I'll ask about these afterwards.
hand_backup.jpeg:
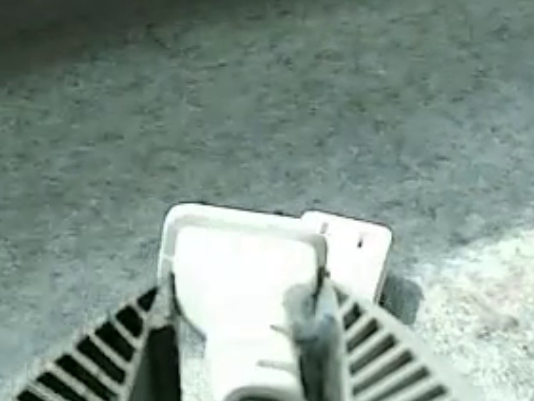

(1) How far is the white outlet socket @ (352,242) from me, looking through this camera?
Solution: 27.1 cm.
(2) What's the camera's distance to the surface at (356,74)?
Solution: 37.4 cm.
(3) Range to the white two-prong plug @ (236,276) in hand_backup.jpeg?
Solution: 12.1 cm.
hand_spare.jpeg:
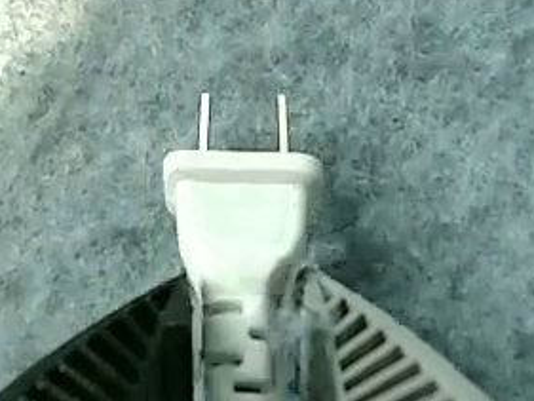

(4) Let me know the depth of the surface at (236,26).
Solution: 16.2 cm.
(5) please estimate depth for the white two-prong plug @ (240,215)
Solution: 12.8 cm.
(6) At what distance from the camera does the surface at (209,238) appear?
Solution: 12.6 cm.
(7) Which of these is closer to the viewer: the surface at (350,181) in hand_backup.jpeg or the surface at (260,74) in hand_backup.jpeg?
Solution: The surface at (350,181) in hand_backup.jpeg.
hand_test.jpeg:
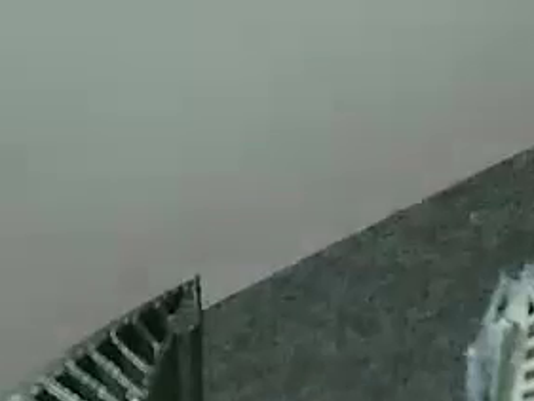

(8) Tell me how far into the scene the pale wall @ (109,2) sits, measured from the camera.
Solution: 24.0 cm.
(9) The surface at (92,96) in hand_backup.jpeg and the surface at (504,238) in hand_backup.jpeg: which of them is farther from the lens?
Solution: The surface at (92,96) in hand_backup.jpeg.
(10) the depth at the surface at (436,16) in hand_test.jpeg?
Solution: 27.1 cm.
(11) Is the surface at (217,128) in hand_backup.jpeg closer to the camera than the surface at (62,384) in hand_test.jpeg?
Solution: No.
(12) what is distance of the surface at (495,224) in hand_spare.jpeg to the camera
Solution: 14.8 cm.
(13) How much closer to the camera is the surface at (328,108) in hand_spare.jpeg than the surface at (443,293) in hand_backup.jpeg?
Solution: 12.7 cm.
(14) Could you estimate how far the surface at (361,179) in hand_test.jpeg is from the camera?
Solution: 30.5 cm.
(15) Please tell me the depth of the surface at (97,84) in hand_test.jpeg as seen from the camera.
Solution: 25.8 cm.
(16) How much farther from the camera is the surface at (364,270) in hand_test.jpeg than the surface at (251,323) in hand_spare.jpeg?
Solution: 16.5 cm.
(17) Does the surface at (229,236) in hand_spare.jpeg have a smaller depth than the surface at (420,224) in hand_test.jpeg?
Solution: Yes.
